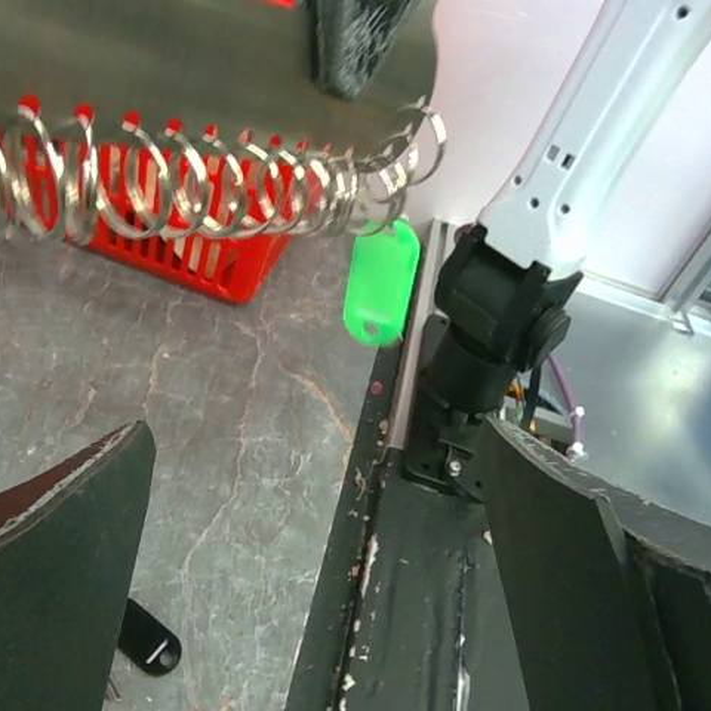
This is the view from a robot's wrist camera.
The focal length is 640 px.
<question>Which sideways move, left or right, gets the gripper away from the coil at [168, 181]?</question>
<answer>Right.</answer>
<question>Relative position in the image: is the coil right or left of the green tag?</question>
<answer>Left.</answer>
<question>When the coil is moved over to the green tag, does it end up farther from the camera or closer to it?</question>
<answer>Farther.</answer>
